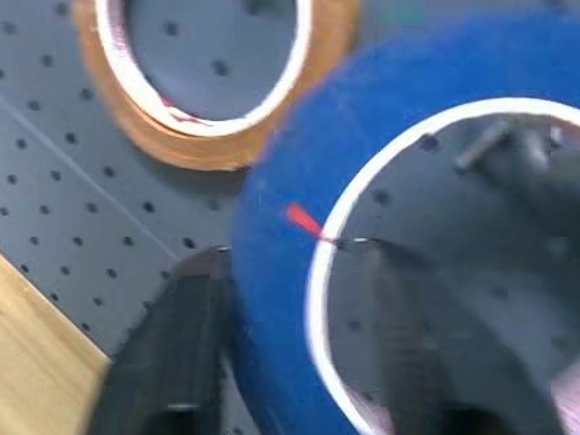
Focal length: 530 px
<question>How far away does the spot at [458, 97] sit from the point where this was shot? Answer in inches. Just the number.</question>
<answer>3.7</answer>
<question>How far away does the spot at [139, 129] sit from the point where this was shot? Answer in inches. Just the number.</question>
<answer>7.4</answer>
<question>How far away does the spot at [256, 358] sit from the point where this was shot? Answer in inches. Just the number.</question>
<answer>3.6</answer>
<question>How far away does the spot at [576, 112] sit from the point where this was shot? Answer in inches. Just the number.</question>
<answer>3.8</answer>
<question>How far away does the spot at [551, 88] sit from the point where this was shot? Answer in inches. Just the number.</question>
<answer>3.7</answer>
